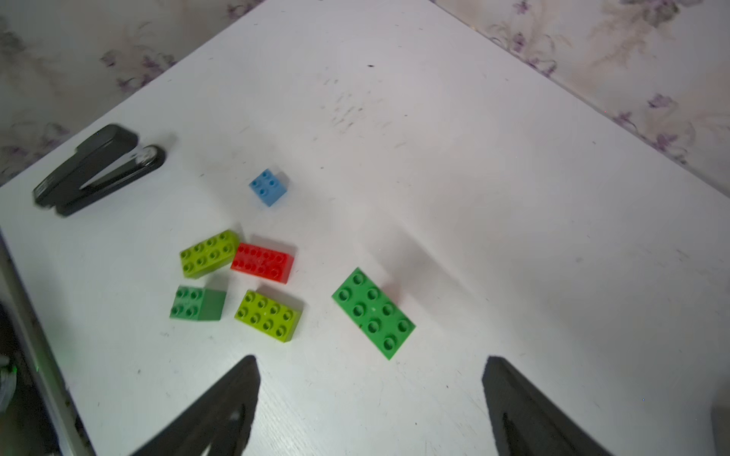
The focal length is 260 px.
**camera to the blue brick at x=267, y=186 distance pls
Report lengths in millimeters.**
330 mm

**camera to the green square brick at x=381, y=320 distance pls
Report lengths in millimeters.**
202 mm

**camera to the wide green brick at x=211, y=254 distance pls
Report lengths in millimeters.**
305 mm

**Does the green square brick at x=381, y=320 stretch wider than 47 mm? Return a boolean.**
false

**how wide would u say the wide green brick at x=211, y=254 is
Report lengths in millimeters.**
36 mm

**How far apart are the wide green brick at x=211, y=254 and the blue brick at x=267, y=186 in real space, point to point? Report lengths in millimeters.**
101 mm

